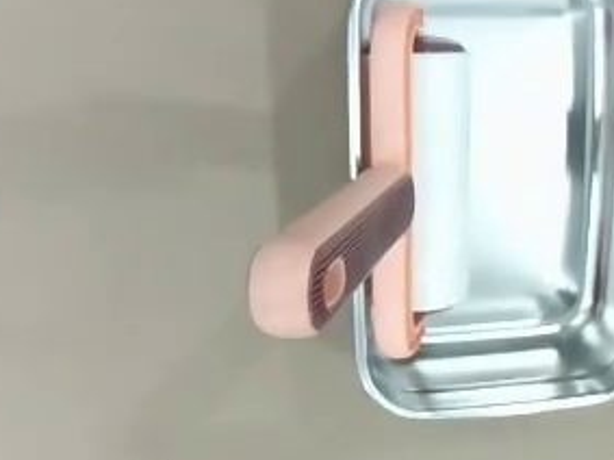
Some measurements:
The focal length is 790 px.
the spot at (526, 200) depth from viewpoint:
0.34 m
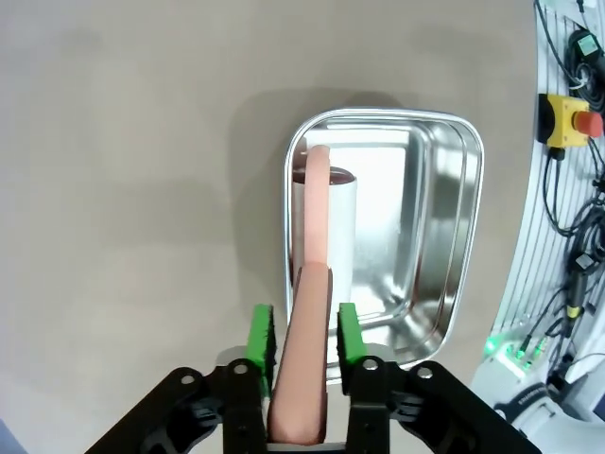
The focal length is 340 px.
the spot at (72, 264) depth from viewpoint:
0.21 m
